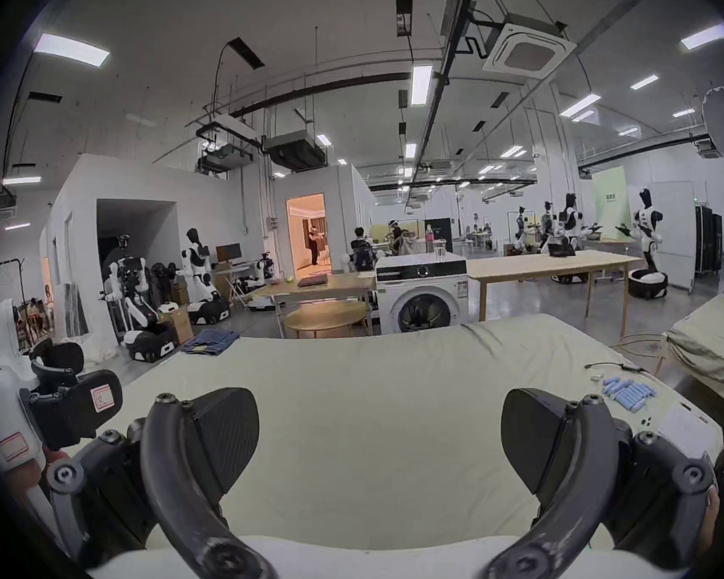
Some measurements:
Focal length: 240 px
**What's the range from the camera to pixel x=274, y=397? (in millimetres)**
707

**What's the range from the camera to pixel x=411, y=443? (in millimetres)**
479

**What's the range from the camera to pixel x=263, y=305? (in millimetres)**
3838

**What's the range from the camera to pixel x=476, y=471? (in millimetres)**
362

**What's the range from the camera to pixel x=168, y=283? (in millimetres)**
3467

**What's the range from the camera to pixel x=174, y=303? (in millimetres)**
2725

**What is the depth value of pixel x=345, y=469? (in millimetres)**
427

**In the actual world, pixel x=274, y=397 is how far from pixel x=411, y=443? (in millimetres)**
458

